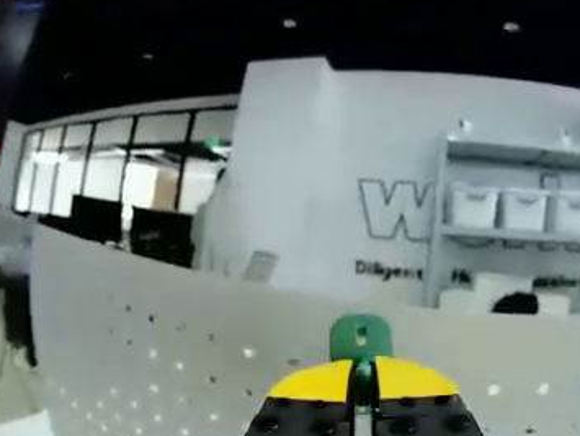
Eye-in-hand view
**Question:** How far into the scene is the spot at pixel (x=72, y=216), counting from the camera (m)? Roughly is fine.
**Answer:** 2.4

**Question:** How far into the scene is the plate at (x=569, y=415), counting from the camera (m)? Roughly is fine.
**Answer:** 0.1

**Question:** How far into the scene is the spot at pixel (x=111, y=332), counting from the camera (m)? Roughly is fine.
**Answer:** 0.2

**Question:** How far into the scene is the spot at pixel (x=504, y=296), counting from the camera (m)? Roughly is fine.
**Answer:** 1.9

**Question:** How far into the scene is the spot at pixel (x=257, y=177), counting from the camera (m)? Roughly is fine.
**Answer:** 2.7

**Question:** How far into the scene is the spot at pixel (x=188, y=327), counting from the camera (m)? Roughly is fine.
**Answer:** 0.2

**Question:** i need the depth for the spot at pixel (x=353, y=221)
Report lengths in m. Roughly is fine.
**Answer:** 2.7

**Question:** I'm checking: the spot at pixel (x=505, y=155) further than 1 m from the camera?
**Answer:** Yep

